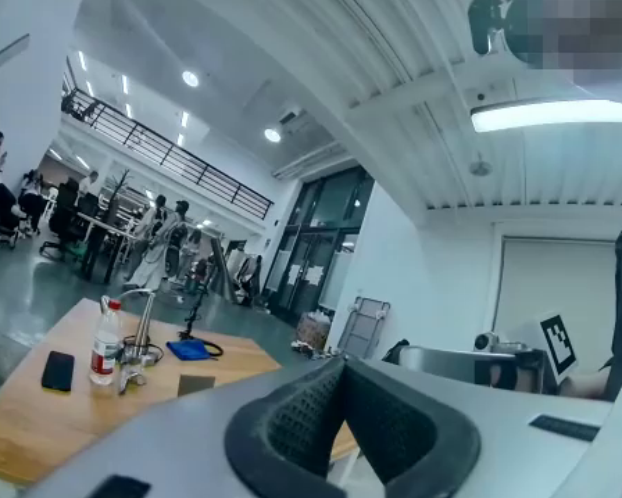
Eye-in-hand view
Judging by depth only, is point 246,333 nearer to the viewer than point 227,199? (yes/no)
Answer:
yes
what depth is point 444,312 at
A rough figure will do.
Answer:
2.2 meters
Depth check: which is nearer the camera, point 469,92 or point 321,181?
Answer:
point 469,92
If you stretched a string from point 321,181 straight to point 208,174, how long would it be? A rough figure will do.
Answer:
2.8 meters
